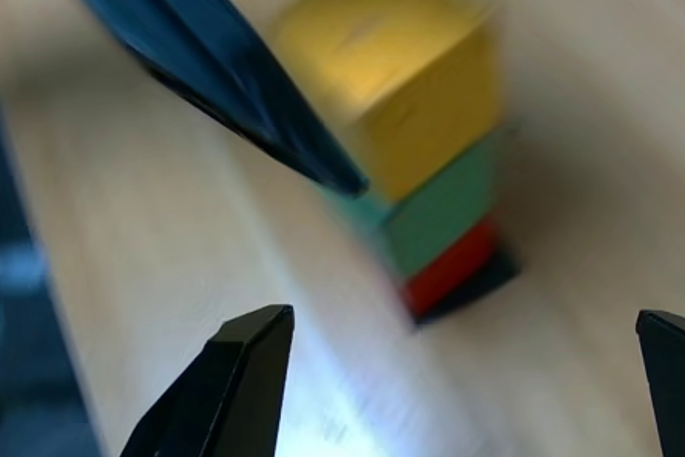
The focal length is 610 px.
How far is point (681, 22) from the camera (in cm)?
28.4
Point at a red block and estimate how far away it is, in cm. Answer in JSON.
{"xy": [469, 253], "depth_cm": 22.5}
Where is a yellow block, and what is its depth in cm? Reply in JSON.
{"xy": [389, 51], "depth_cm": 13.3}
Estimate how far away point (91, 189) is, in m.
0.285
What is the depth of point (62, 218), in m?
0.280
